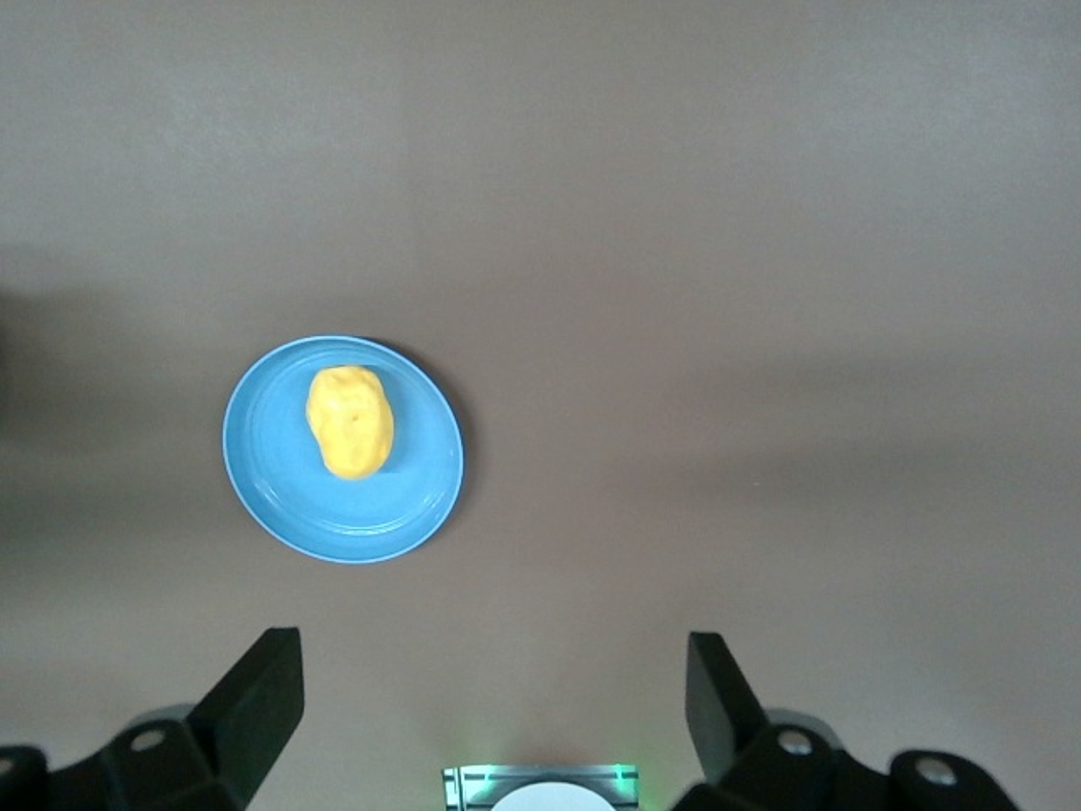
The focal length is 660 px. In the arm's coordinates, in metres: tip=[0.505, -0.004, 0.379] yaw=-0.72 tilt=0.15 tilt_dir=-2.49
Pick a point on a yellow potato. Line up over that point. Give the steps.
Yellow potato: pixel (350, 421)
Spot straight below the gripper: (540, 360)
Gap right in the picture ≈ -0.142 m
Gap up in the picture ≈ -0.037 m
Picture right, in the arm's axes = (cos(yaw), sin(yaw)) = (cos(-0.72), sin(-0.72)) = (0.752, -0.659)
Picture up, in the arm's axes = (-sin(yaw), cos(yaw)) = (0.659, 0.752)
Move = gap right × picture right + gap up × picture up = -0.142 × (0.752, -0.659) + (-0.037) × (0.659, 0.752) = (-0.131, 0.066) m
New position = tip + move = (0.505, -0.004) + (-0.131, 0.066) = (0.374, 0.062) m
Distance to move = √((-0.131)² + 0.066²) = 0.147 m
Lined up before moving (within 0.02 m)? 0.147 ≥ 0.02, so no
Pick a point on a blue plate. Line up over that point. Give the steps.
Blue plate: pixel (335, 519)
Spot straight below the gripper: (540, 360)
Gap right in the picture ≈ -0.181 m
Gap up in the picture ≈ -0.140 m
Picture right, in the arm's axes = (cos(yaw), sin(yaw)) = (cos(-0.72), sin(-0.72)) = (0.752, -0.659)
Picture up, in the arm's axes = (-sin(yaw), cos(yaw)) = (0.659, 0.752)
Move = gap right × picture right + gap up × picture up = -0.181 × (0.752, -0.659) + (-0.140) × (0.659, 0.752) = (-0.228, 0.014) m
New position = tip + move = (0.505, -0.004) + (-0.228, 0.014) = (0.277, 0.010) m
Distance to move = √((-0.228)² + 0.014²) = 0.228 m
Lined up before moving (within 0.02 m)? 0.228 ≥ 0.02, so no
